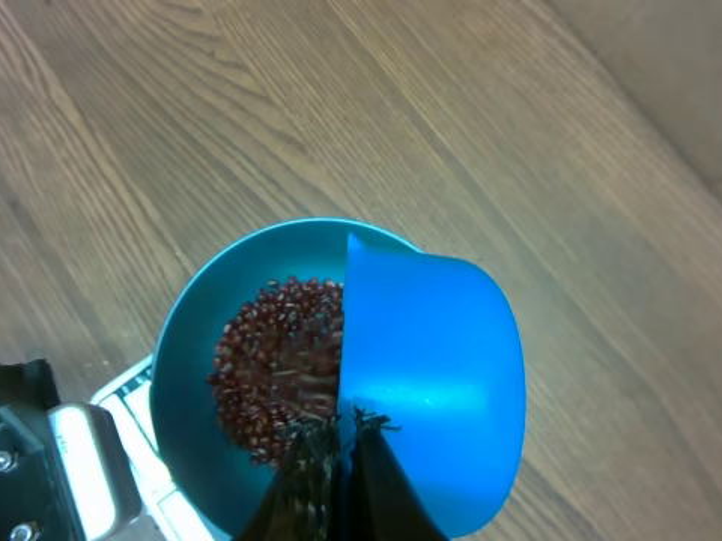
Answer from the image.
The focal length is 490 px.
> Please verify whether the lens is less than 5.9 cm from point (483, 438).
no
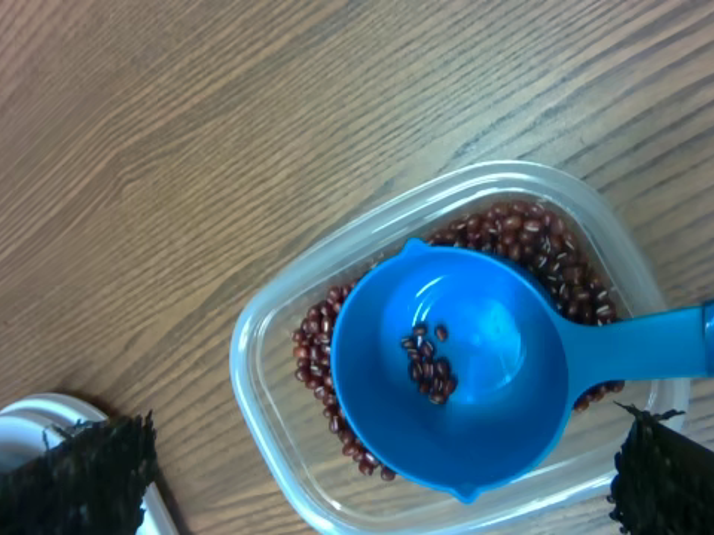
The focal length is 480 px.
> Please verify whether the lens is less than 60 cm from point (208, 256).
yes
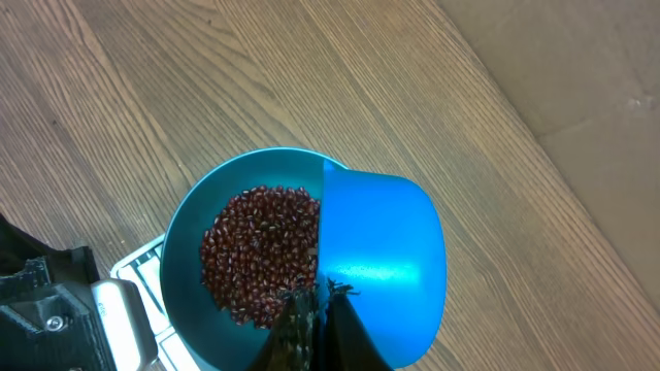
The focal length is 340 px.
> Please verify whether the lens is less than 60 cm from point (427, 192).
yes
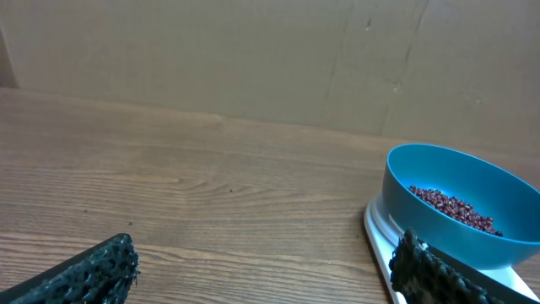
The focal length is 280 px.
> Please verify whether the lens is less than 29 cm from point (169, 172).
no
